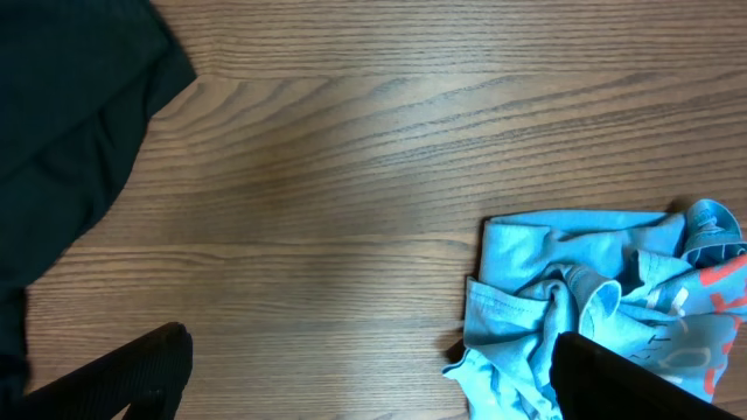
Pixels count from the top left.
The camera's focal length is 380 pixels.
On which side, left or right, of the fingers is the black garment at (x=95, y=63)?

Left

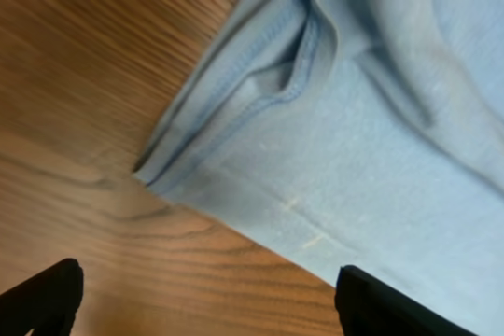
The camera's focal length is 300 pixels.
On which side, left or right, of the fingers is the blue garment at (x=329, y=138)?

Right

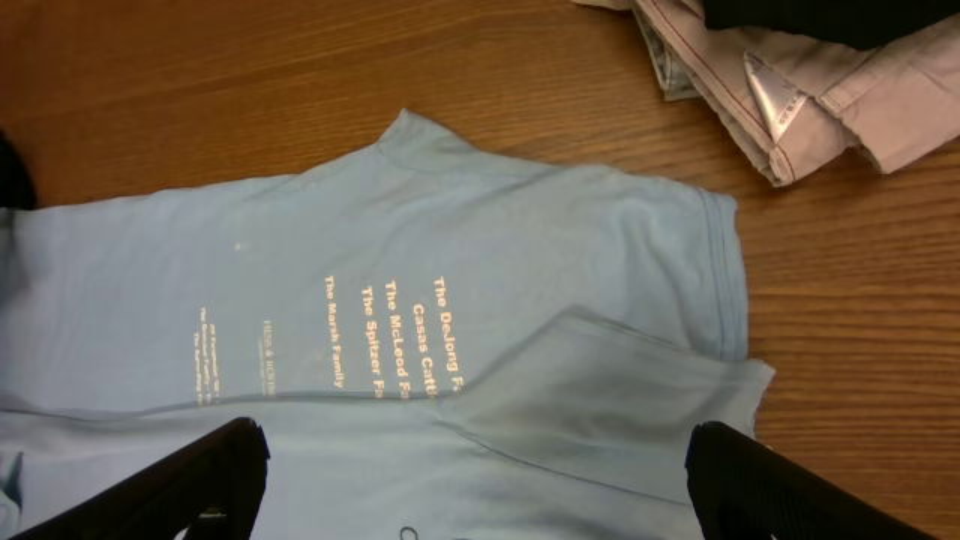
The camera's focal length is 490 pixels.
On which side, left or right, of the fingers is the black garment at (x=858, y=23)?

Right

